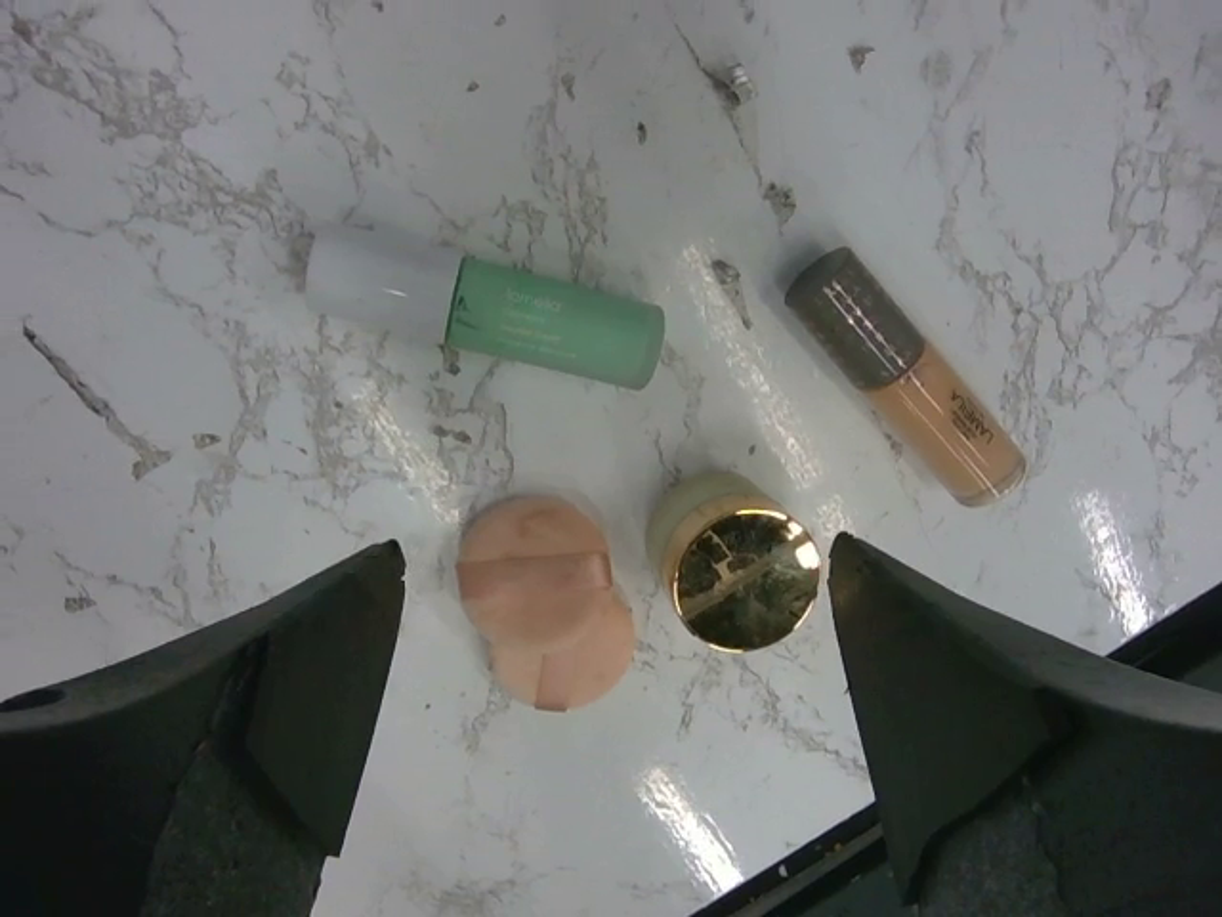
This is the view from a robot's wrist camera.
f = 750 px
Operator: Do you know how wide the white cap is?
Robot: roughly 46 millimetres
